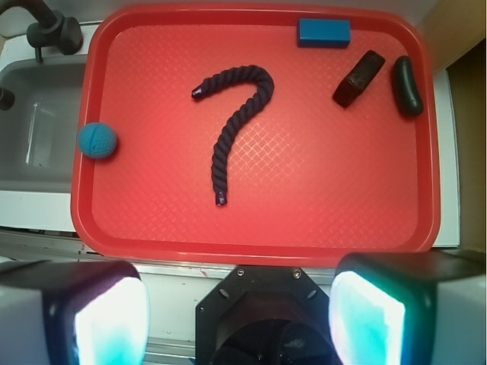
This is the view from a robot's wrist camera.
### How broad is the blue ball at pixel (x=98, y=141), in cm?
4.0 centimeters wide.

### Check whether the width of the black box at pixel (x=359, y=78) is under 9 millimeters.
no

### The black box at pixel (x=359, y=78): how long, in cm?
I make the black box at pixel (x=359, y=78) about 6.3 centimeters.

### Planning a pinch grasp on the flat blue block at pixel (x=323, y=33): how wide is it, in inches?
Just about 1.3 inches.

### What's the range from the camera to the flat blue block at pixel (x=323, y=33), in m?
0.287 meters from the camera.

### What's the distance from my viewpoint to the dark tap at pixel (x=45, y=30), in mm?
The depth is 284 millimeters.

